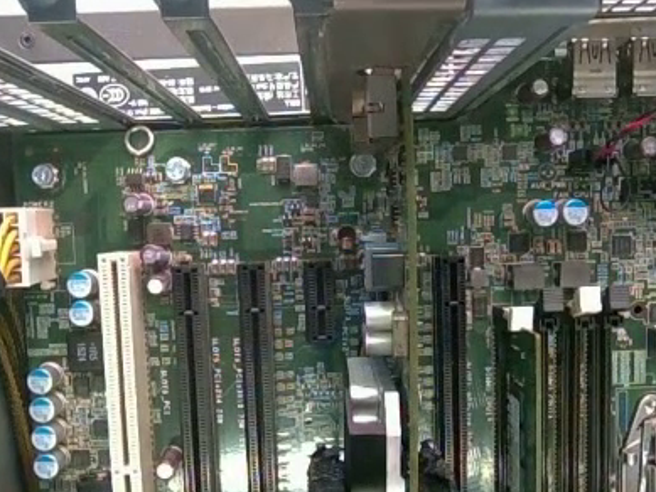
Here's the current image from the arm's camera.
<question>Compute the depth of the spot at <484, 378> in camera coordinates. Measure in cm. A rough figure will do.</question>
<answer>approximately 21cm</answer>
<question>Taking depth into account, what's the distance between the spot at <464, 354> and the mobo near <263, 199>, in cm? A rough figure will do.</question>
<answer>approximately 8cm</answer>
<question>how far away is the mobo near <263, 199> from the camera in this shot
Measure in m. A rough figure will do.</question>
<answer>approximately 0.21m</answer>
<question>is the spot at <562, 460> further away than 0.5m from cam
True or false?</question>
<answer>false</answer>
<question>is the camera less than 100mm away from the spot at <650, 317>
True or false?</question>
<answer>false</answer>
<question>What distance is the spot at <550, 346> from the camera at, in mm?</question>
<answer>approximately 211mm</answer>
